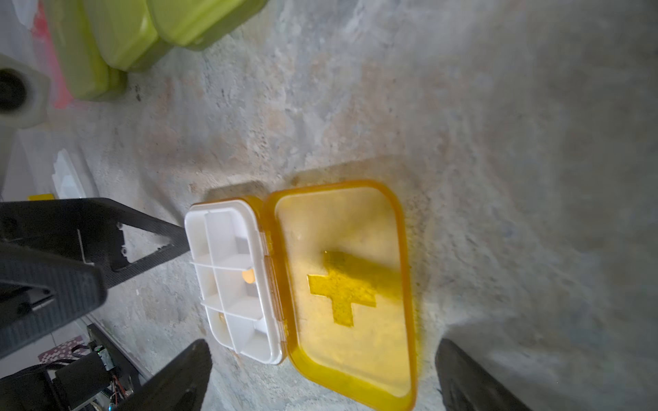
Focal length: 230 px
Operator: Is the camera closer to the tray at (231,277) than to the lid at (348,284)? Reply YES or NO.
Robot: NO
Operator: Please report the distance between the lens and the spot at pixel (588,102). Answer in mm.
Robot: 62 millimetres
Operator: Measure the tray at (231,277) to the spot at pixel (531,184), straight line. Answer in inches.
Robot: 6.0 inches
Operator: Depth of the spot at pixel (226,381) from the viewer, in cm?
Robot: 21.0 centimetres
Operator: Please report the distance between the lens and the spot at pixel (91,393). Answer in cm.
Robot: 37.1 centimetres
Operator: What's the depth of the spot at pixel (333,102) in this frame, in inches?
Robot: 3.9 inches
